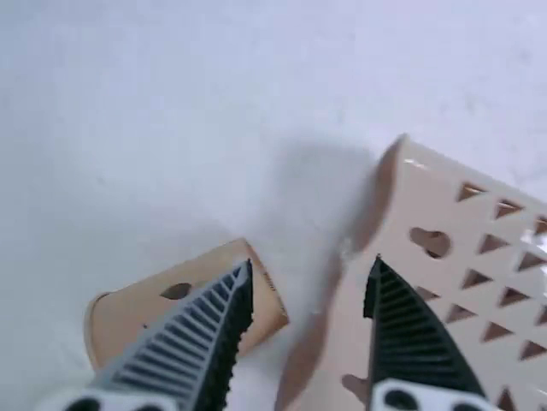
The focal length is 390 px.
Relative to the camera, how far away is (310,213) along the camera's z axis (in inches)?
9.68

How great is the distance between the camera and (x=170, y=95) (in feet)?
0.846

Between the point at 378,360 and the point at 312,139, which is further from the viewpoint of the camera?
the point at 312,139

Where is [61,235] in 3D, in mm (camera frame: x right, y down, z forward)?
(-147, 20, 269)

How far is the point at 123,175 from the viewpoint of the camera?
0.263 metres

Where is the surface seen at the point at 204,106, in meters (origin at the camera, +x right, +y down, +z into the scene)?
(-0.046, -0.065, 0.255)

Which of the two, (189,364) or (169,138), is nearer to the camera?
(189,364)

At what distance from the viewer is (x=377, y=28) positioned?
241 millimetres

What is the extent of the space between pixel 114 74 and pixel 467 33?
8.96 inches

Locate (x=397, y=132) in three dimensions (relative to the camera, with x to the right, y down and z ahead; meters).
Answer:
(0.076, -0.045, 0.239)

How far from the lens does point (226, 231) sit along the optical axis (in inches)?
9.98

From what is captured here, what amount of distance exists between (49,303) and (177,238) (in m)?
0.104

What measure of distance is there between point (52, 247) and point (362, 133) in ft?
0.736

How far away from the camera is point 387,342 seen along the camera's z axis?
0.092m

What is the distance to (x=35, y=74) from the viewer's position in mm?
271

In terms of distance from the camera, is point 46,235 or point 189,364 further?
point 46,235

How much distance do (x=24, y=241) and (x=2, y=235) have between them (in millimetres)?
18

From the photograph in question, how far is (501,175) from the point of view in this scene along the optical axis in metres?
0.230

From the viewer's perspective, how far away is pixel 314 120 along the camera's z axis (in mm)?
246

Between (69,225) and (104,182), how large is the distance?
0.128 feet
